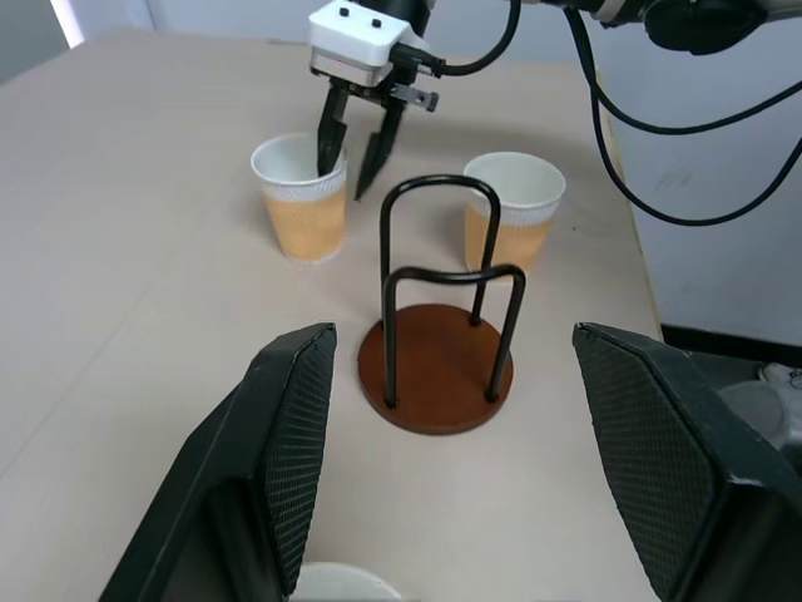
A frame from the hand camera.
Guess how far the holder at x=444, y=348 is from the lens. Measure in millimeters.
345 mm
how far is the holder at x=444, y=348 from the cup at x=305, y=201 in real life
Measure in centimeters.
14.6 cm
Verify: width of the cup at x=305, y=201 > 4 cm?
yes
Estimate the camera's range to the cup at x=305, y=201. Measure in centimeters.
36.1 cm
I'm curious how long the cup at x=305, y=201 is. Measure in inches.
4.0 in
